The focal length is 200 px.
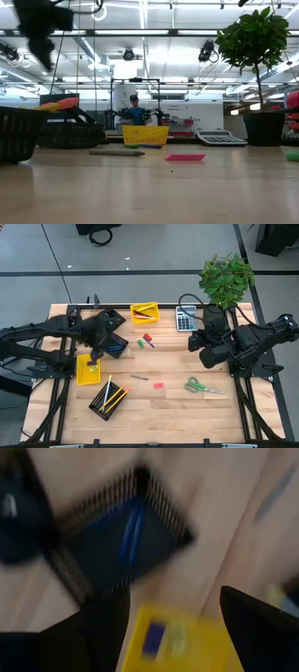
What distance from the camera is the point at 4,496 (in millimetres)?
256

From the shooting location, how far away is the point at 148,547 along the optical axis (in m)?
0.273

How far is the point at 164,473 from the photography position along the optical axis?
278mm

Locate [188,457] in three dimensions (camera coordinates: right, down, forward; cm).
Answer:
(5.4, -14.3, 27.8)

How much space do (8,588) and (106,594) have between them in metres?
0.132

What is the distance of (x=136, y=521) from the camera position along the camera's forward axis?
10.68 inches

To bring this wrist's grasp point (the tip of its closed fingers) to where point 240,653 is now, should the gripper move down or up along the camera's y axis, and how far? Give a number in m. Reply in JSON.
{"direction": "down", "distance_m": 0.020}

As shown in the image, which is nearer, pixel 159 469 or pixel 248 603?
pixel 248 603

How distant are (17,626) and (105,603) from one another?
263 mm

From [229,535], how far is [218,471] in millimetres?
91

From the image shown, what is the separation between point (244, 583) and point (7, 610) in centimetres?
32.7

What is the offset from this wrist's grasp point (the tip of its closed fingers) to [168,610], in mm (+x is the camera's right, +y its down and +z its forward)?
(10, 49, 169)

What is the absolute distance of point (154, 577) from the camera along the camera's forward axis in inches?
10.98

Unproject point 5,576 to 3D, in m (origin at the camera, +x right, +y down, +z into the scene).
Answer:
(-0.190, 0.022, 0.275)

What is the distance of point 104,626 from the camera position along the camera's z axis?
69mm

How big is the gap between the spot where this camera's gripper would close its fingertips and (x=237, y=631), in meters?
0.034

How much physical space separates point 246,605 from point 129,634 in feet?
0.742

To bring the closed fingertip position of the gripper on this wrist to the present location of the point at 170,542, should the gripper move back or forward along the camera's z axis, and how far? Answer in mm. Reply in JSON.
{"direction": "forward", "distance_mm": 166}

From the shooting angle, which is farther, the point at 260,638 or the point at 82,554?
the point at 82,554

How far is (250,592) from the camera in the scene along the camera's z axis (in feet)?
0.918

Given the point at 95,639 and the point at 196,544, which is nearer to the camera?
the point at 95,639

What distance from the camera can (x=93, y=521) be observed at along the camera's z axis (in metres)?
0.269

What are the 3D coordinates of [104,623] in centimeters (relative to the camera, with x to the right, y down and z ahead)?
(-1.5, 2.1, 6.8)

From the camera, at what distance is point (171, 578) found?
27.9 centimetres

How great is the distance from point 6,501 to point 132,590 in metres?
0.193
